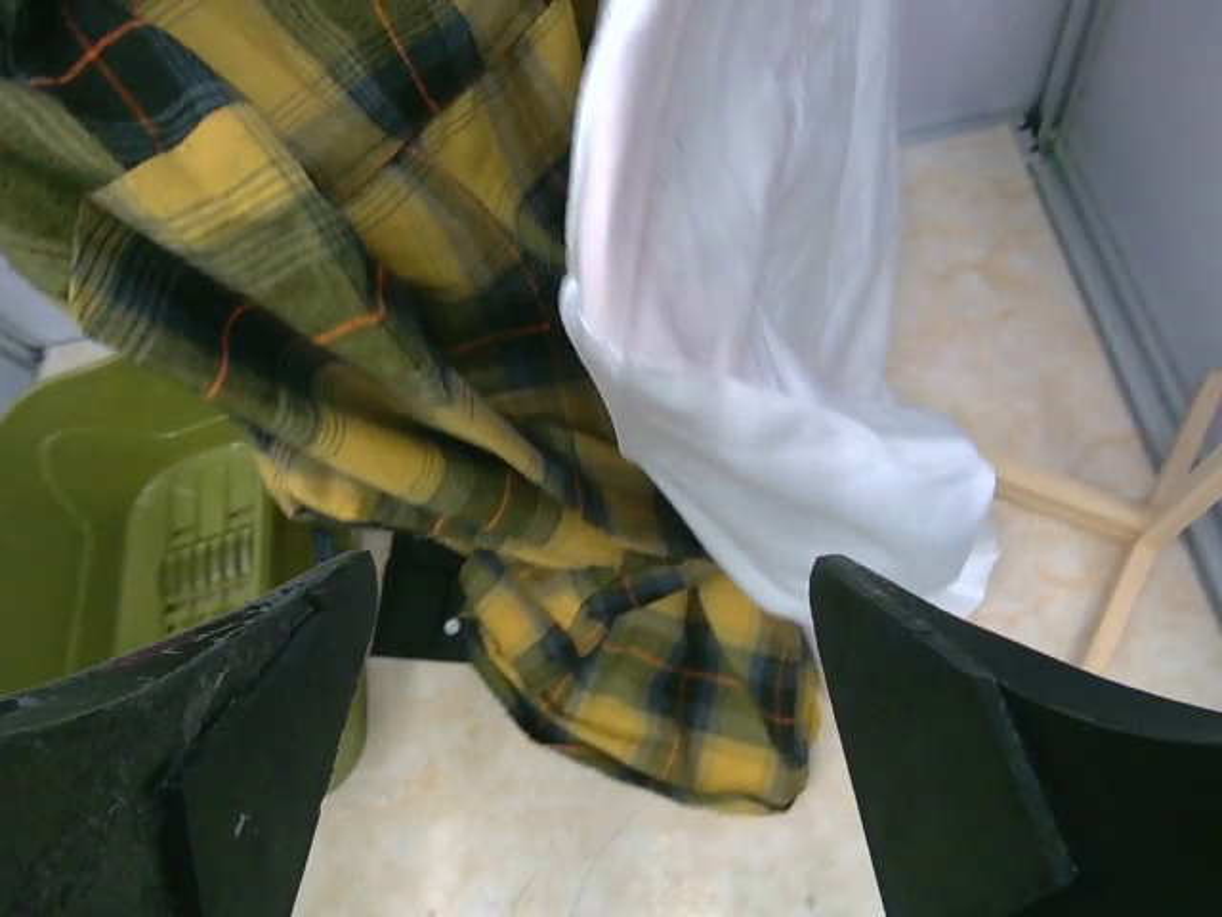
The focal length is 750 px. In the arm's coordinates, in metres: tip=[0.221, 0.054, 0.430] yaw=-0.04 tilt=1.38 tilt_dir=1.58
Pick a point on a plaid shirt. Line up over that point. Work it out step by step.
Plaid shirt: at (294, 201)
Spot straight below the gripper: (753, 779)
Offset right in the picture ≈ -0.079 m
Offset up in the picture ≈ 0.104 m
Picture right, in the arm's axes = (cos(yaw), sin(yaw)) = (cos(-0.04), sin(-0.04)) = (0.999, -0.040)
Picture up, in the arm's axes = (-sin(yaw), cos(yaw)) = (0.040, 0.999)
Move = offset right × picture right + offset up × picture up = -0.079 × (0.999, -0.040) + 0.104 × (0.040, 0.999) = (-0.075, 0.107) m
Target = tip + move = (0.221, 0.054) + (-0.075, 0.107) = (0.146, 0.161) m
Length of the move = √((-0.075)² + 0.107²) = 0.131 m
Lined up to begin with (within 0.02 m)? 0.131 ≥ 0.02, so no
